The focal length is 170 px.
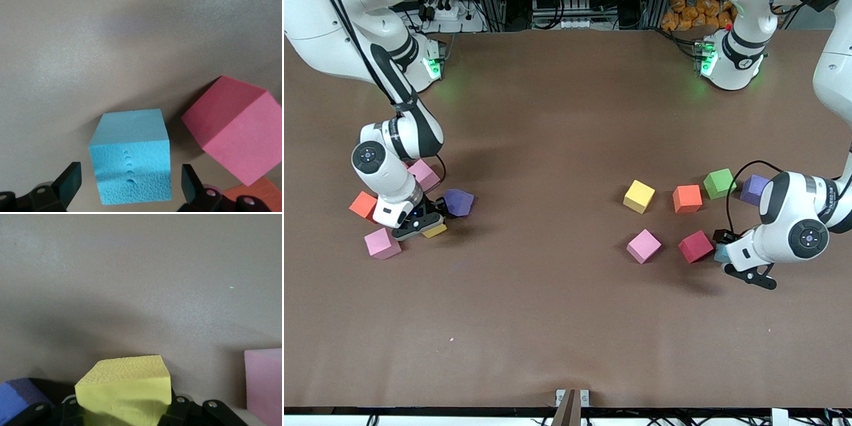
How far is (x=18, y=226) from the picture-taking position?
157mm

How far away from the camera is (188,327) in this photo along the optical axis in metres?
0.161

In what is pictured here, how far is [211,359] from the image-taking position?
162 mm

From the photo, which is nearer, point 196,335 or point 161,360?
point 161,360

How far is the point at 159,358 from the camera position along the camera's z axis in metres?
0.147

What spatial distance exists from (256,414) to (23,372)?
21.6cm

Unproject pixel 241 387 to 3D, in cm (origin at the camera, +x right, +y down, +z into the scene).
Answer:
(9.6, 6.5, 16.3)

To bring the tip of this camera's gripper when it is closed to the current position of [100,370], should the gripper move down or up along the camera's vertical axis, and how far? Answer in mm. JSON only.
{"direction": "up", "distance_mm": 23}

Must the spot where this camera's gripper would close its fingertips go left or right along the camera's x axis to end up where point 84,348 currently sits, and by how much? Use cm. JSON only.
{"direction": "left", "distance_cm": 4.3}

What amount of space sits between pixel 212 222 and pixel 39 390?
8.92 inches

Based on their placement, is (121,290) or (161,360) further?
(121,290)

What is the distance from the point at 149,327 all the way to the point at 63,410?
0.094 meters

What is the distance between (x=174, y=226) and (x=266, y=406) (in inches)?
6.87

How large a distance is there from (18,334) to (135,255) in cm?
13.2

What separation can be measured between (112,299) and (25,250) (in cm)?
9.3

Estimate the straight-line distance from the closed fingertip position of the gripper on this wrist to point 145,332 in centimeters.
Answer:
5.1

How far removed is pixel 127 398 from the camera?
102mm

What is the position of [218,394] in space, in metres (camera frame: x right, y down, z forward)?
(0.074, 0.071, 0.163)

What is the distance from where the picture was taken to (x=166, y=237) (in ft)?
0.521

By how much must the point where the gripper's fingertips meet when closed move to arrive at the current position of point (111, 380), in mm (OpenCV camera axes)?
(-7, -24, -62)

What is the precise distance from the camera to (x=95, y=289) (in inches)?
6.25

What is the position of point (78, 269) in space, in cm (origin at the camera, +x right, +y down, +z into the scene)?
(-6.0, -4.8, 15.8)

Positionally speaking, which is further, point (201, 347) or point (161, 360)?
point (201, 347)

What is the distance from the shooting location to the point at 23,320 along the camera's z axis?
15.8 cm

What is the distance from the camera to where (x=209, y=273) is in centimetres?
16.0
